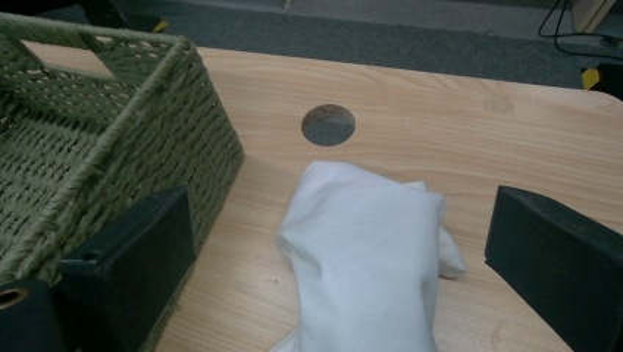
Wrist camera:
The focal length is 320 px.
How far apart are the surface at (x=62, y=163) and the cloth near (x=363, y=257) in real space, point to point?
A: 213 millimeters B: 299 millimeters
B
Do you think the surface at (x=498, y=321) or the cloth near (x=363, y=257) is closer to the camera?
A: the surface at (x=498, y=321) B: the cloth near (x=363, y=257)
B
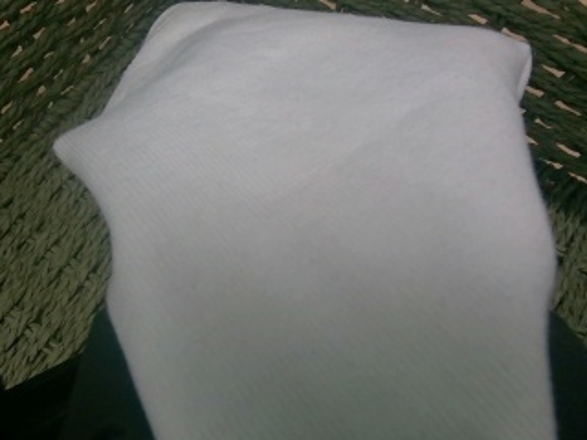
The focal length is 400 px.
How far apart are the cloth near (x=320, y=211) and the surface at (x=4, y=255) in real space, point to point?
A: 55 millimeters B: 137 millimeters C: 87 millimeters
B
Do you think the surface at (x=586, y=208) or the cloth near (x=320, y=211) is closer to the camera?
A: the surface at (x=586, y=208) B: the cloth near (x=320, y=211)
B
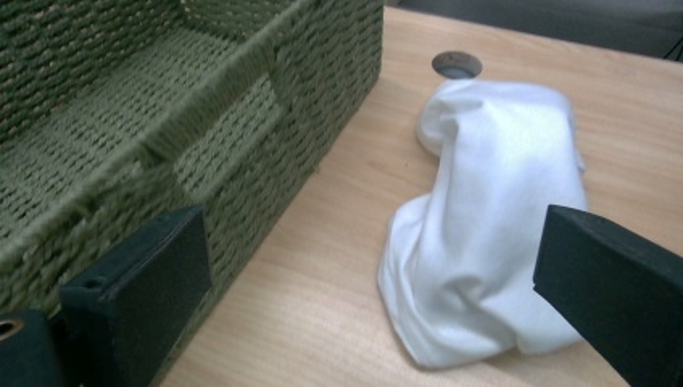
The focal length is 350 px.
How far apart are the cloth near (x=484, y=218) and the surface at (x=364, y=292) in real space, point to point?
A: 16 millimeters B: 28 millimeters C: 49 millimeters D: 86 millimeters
D
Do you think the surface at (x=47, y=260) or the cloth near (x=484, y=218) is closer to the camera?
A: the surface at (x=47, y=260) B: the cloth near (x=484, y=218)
A
